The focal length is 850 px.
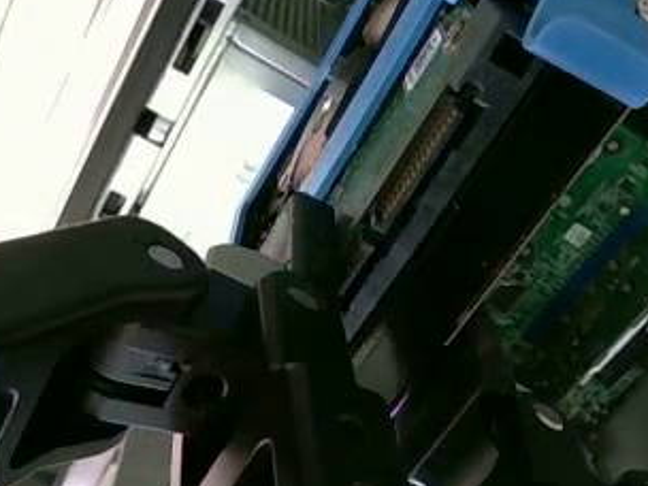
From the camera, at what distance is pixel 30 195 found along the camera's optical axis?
493 mm

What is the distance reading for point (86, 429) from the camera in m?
0.110

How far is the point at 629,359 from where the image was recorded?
52.2 centimetres

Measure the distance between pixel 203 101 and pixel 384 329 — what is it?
182 millimetres

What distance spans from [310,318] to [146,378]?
2.3 centimetres

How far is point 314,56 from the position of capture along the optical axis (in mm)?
303

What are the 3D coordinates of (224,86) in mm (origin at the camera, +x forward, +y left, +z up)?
(302, 35, 54)

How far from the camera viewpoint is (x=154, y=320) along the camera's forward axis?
10.5 centimetres

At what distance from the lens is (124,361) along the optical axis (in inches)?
4.20

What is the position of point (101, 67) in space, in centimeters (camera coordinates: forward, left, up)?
(46.1, 11.9, 9.3)

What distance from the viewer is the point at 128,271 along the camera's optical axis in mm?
105

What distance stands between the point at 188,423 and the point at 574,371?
37.6 centimetres

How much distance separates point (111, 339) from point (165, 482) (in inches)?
14.66

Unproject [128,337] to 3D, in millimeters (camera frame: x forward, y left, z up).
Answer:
(105, 24, -12)

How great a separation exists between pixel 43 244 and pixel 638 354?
1.581 feet

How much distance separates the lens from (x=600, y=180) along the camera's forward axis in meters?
0.472

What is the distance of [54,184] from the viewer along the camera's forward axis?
49.0 centimetres

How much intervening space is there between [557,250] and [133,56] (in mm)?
294
